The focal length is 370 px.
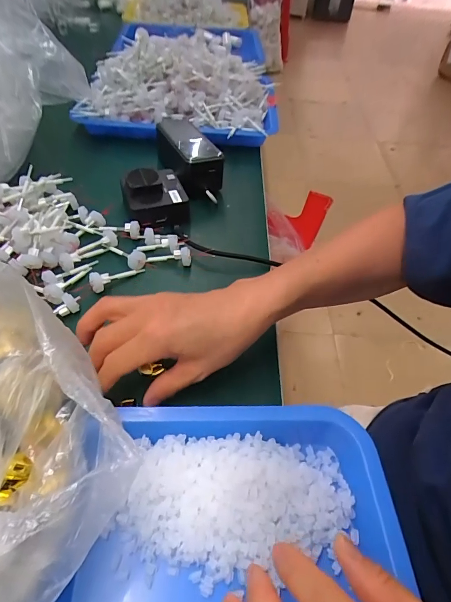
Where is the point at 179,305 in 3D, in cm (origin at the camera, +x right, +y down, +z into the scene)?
(-3.5, 0.3, 27.9)

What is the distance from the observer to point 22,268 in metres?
0.383

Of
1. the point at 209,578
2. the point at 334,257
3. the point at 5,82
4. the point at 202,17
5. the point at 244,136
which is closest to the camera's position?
the point at 209,578

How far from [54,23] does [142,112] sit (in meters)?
0.718

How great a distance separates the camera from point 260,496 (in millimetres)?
247

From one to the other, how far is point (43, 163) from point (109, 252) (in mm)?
290

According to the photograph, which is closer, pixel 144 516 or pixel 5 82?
pixel 144 516

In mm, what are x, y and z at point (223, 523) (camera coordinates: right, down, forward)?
(-1, 143, 236)

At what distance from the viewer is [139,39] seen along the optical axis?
0.607 m

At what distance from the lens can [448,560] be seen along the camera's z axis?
25.6 cm

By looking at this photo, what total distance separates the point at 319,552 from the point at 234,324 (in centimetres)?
16.1

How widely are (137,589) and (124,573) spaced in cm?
1.2

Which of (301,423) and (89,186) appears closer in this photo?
(301,423)

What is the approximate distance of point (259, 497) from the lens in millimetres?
247

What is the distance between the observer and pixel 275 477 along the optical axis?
0.256 metres

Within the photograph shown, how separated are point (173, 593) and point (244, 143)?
57.4 centimetres

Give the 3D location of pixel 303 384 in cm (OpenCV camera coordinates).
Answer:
(25.2, 27.2, 118.7)

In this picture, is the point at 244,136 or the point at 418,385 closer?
the point at 244,136

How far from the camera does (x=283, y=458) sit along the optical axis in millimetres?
271

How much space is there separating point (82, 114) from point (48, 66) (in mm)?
145

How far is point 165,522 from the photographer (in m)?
0.239

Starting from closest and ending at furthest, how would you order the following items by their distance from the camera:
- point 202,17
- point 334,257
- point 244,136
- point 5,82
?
point 334,257 < point 5,82 < point 244,136 < point 202,17

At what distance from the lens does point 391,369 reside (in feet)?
3.938
